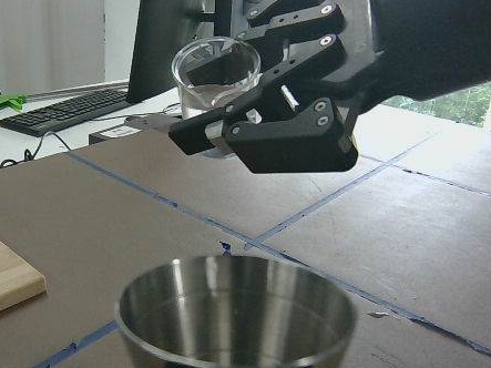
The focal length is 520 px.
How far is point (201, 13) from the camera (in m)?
1.215
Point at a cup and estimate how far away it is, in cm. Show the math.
Location: (215, 69)
Edges: (177, 85), (257, 55)
Apparent size = sqrt((257 - 177)^2 + (85 - 55)^2) = 85 px
Actual size: about 4.7 cm
Depth = focal length * actual size / apparent size = 520 * 4.7 / 85 = 28.8 cm
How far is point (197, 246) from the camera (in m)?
0.618
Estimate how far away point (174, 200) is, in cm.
73.2
